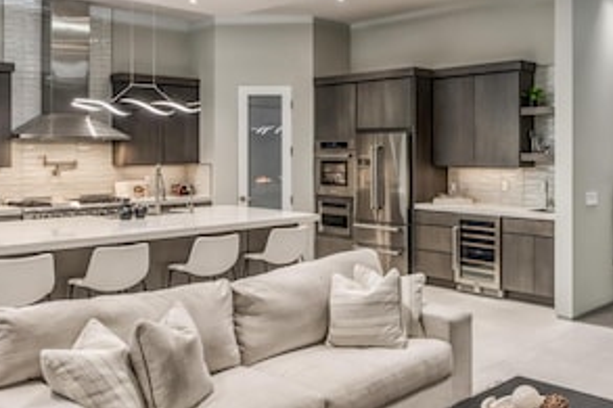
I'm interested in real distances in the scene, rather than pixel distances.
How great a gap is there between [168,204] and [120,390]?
561 cm

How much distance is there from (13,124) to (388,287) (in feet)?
19.2

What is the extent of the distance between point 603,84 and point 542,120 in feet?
3.00

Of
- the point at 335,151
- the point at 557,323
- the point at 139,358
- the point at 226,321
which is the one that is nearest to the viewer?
the point at 139,358

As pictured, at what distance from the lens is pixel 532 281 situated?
6.37 meters

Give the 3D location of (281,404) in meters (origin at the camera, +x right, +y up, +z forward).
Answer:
(-0.09, -0.81, 2.86)

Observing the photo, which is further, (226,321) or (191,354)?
(226,321)

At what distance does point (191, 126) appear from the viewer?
8975 millimetres

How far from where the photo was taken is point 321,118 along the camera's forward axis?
27.7 ft

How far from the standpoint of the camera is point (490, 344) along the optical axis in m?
5.12

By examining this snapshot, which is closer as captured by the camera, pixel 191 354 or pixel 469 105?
pixel 191 354

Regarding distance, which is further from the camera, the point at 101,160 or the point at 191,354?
the point at 101,160

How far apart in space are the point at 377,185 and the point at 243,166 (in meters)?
1.88

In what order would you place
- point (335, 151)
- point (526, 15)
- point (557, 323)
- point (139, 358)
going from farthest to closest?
point (335, 151), point (526, 15), point (557, 323), point (139, 358)

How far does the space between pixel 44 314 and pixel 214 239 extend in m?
2.33

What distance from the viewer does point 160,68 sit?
908cm

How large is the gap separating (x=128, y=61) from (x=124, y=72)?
17cm

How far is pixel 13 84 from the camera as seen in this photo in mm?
8016

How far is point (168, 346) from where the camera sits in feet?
9.14

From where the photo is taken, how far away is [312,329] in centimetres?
366

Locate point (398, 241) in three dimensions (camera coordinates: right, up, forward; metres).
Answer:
(1.03, -0.41, 7.56)

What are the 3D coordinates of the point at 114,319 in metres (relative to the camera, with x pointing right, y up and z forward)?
(-0.79, -0.48, 3.08)

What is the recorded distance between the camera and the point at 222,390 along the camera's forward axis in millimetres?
3027
